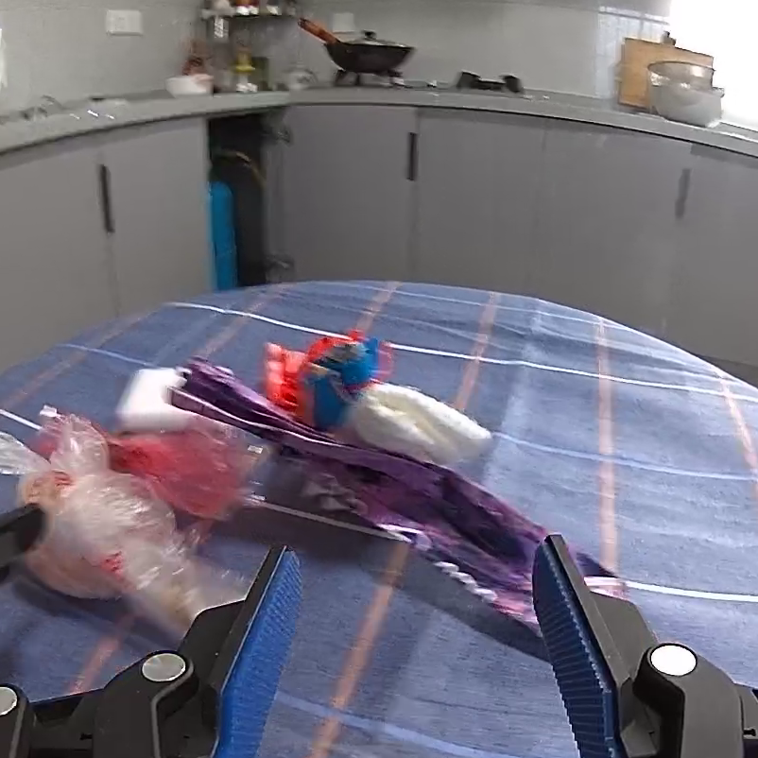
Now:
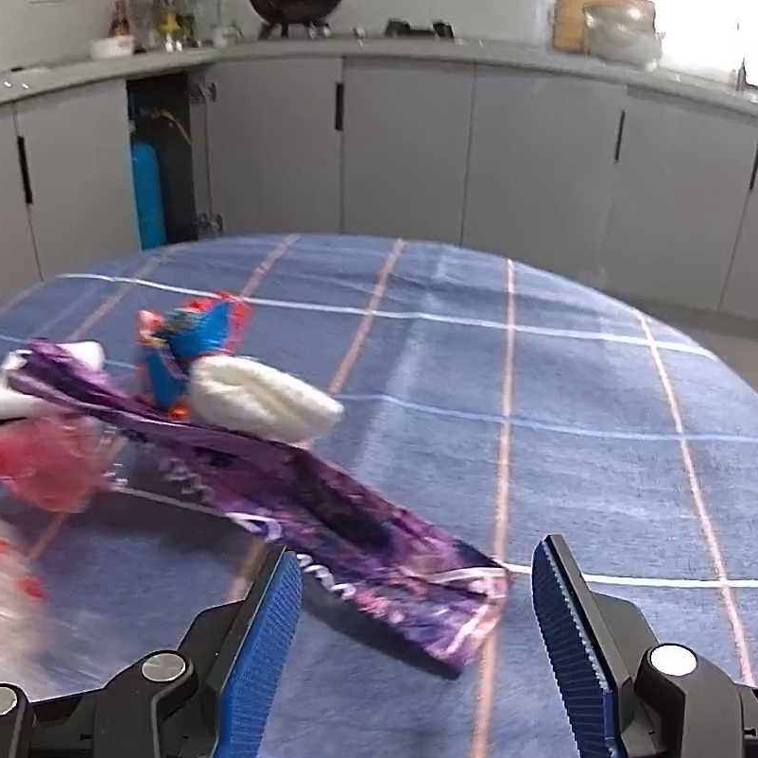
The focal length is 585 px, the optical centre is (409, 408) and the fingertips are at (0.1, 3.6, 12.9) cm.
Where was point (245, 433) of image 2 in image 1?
[400, 454]
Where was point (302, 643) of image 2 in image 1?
[446, 641]
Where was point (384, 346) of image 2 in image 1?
[493, 389]
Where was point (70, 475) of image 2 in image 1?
[214, 485]
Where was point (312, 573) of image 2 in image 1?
[457, 579]
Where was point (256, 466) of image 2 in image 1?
[406, 484]
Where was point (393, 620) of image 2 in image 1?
[529, 621]
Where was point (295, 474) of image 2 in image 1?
[442, 493]
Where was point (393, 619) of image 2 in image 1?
[528, 620]
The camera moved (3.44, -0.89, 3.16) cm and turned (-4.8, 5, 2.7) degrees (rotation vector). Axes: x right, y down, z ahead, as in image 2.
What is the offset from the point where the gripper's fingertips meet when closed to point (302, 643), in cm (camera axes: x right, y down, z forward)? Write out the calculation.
In image 1: (446, 641)
Lens distortion: too large to triangulate
Estimated depth ≈ 17.8 cm
Right of the camera ≈ -3.5 cm
Down from the camera ≈ 7.7 cm
Offset = (right, down, depth) - fingertips = (-3.5, 7.7, 17.8) - (0.1, 3.6, 12.9) = (-3.6, 4.1, 4.9) cm
If I closed now, would that point be between the fingertips? no
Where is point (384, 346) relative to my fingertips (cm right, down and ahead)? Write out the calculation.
In image 1: (493, 389)
Lens distortion: small
Corrected for the turn = (493, 389) rotated by (4.8, -5, -2.7) degrees = (440, 337)
Shift in x = 440 - 384 = 56 px
Pixels from centre = 440 - 409 = 31 px
Depth = (focal length · move right - pixels from centre · move ahead) / shift = (585 · 3.44 - 31 · 3.16) / 56 = (2012.4 - 97.96) / 56 = 1914.44 / 56 = 34.2 cm
Right of the camera = (x - centre x) · depth / focal length = (384 - 409) · 34.2 / 585 = -1.5 cm
Down from the camera = (y - centre y) · depth / focal length = (346 - 408) · 34.2 / 585 = -3.6 cm
Offset = (right, down, depth) - fingertips = (-1.5, -3.6, 34.2) - (0.1, 3.6, 12.9) = (-1.6, -7.2, 21.3) cm
If I closed now, would that point be between the fingertips? no
